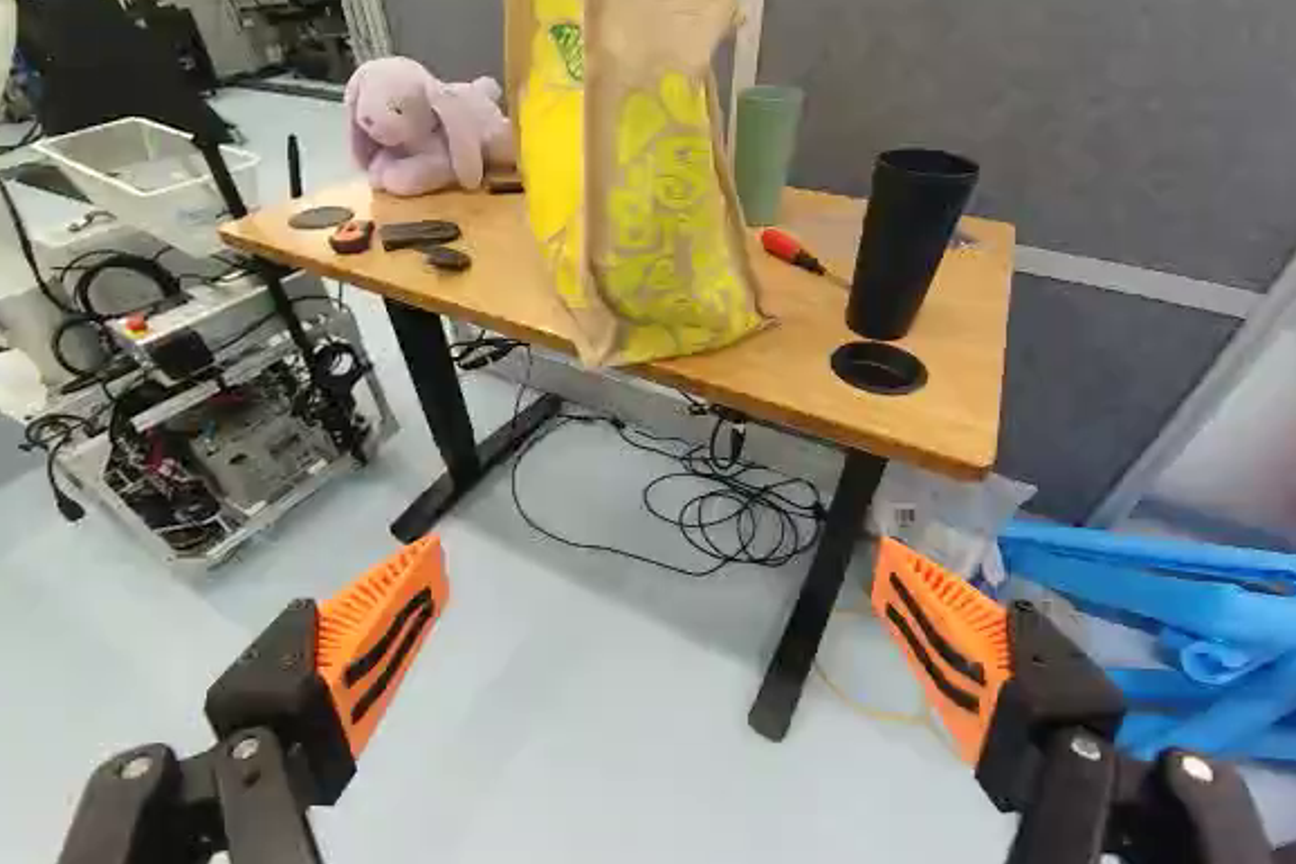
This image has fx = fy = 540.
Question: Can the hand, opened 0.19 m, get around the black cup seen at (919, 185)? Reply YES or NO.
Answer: YES

